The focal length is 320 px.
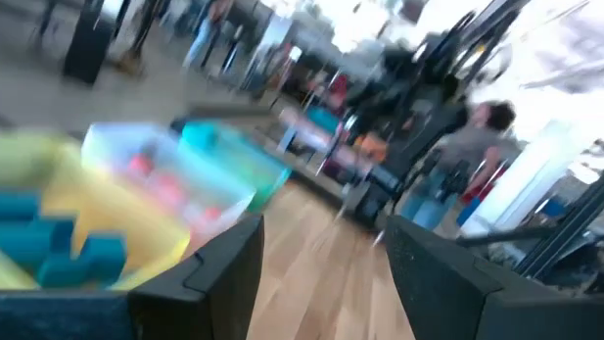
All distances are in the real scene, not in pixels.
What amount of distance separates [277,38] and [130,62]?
6.266ft

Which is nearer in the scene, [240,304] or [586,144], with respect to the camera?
[240,304]

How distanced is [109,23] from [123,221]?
3141 mm

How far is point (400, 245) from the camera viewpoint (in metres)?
0.09

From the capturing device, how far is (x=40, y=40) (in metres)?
3.13

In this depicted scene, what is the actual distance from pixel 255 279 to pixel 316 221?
54.7 cm

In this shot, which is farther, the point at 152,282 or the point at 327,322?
the point at 327,322

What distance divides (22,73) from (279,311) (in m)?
3.08

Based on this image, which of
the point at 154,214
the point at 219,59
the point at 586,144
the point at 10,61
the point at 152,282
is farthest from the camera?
the point at 219,59

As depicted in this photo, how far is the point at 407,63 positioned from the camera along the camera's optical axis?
525 millimetres

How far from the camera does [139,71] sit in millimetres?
3934

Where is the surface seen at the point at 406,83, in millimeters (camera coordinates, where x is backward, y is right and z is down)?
(-531, 175, -144)

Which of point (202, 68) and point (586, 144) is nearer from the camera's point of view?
point (586, 144)

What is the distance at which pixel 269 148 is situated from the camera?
887 mm

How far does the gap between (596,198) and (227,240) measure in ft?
2.78

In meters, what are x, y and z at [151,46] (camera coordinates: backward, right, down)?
(-4.807, -2.285, -1.870)

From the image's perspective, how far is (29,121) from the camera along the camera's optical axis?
6.359ft

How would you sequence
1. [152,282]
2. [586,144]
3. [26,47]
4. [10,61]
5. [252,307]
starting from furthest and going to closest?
1. [586,144]
2. [26,47]
3. [10,61]
4. [252,307]
5. [152,282]

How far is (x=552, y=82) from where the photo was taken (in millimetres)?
3335

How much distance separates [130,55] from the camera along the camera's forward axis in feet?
12.70

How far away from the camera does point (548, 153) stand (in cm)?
320.7

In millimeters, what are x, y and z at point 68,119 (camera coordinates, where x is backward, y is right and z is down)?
(-2204, -1638, -356)

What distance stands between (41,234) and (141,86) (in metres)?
3.82
